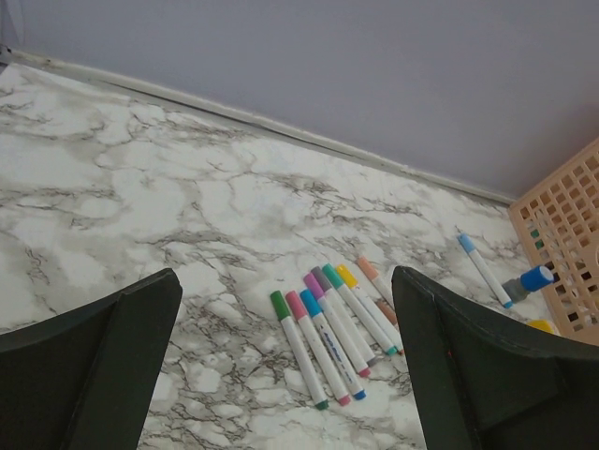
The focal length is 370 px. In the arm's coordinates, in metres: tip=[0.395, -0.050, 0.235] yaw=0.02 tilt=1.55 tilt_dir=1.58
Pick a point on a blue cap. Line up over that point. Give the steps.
Blue cap: pixel (311, 304)
Spot straight below the gripper: (200, 403)
Offset right in the image ≈ 0.099 m
Offset up in the image ≈ 0.104 m
Image right, in the arm's axes = (cos(yaw), sin(yaw)) = (cos(0.02), sin(0.02)) = (1.000, 0.020)
Image up, in the arm's axes = (-sin(yaw), cos(yaw)) = (-0.020, 1.000)
Move = offset right × image right + offset up × image up = 0.099 × (1.000, 0.020) + 0.104 × (-0.020, 1.000) = (0.097, 0.106) m
Target = tip + move = (0.395, -0.050) + (0.097, 0.106) = (0.492, 0.056) m
Length of the move = √(0.097² + 0.106²) = 0.144 m
Already lined up (within 0.02 m)? 0.144 ≥ 0.02, so no
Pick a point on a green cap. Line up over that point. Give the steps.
Green cap: pixel (282, 308)
Spot straight below the gripper: (200, 403)
Offset right in the image ≈ 0.067 m
Offset up in the image ≈ 0.093 m
Image right, in the arm's axes = (cos(yaw), sin(yaw)) = (cos(0.02), sin(0.02)) = (1.000, 0.020)
Image up, in the arm's axes = (-sin(yaw), cos(yaw)) = (-0.020, 1.000)
Move = offset right × image right + offset up × image up = 0.067 × (1.000, 0.020) + 0.093 × (-0.020, 1.000) = (0.065, 0.094) m
Target = tip + move = (0.395, -0.050) + (0.065, 0.094) = (0.460, 0.044) m
Length of the move = √(0.065² + 0.094²) = 0.114 m
Already lined up (within 0.02 m)? 0.114 ≥ 0.02, so no
